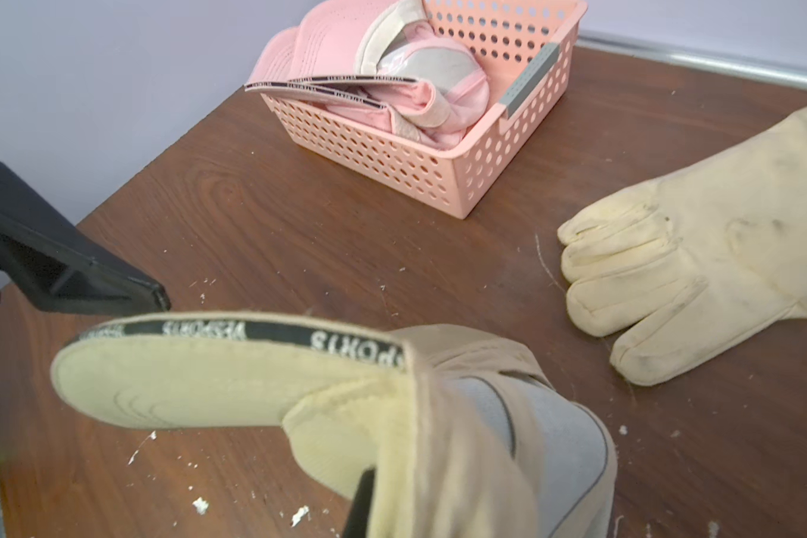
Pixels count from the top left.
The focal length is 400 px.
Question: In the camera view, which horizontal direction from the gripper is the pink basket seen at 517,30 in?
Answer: Right.

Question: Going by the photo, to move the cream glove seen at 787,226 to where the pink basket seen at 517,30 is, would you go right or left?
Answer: Left.

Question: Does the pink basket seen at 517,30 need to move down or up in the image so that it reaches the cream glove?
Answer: Down.

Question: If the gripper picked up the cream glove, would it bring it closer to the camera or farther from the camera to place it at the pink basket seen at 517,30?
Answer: Farther.

